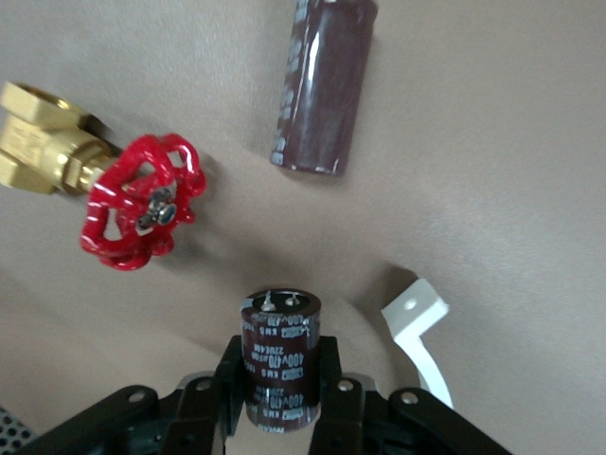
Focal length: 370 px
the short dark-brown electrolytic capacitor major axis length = 5 cm
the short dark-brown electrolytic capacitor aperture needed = 3 cm
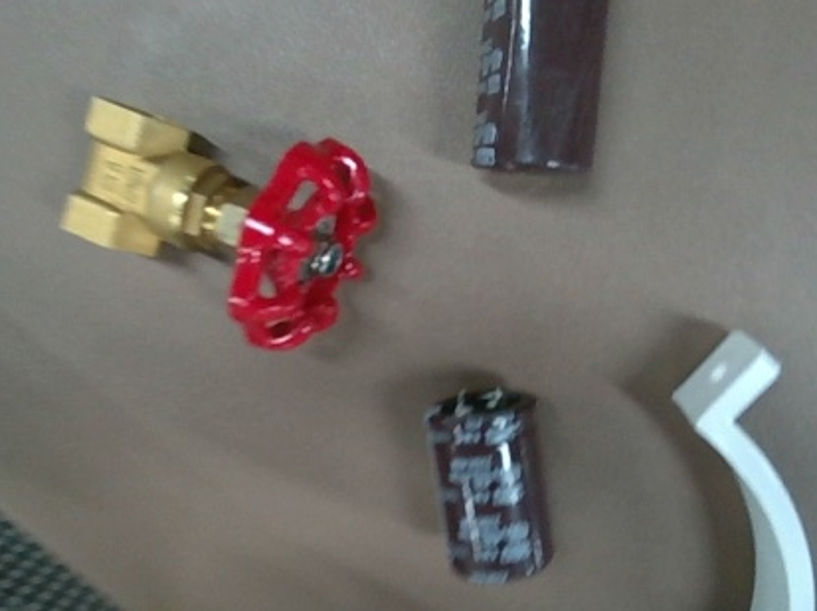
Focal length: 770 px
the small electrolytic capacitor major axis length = 5 cm
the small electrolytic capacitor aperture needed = 3 cm
